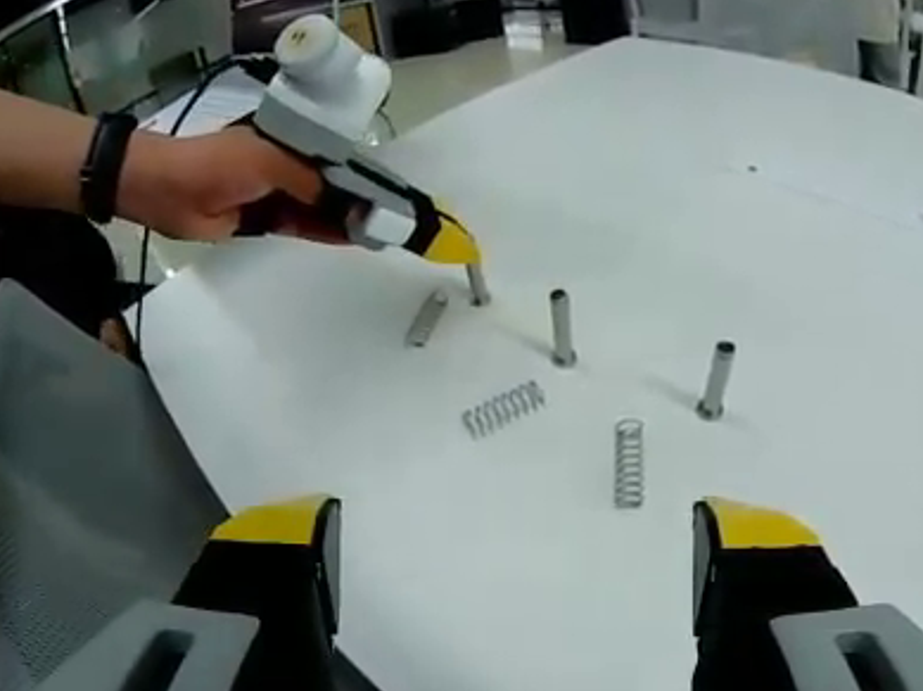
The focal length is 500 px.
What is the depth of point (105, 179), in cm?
20.5
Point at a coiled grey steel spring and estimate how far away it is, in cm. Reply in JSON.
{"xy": [511, 407], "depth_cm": 31.6}
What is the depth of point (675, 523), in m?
0.24
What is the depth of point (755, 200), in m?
0.47
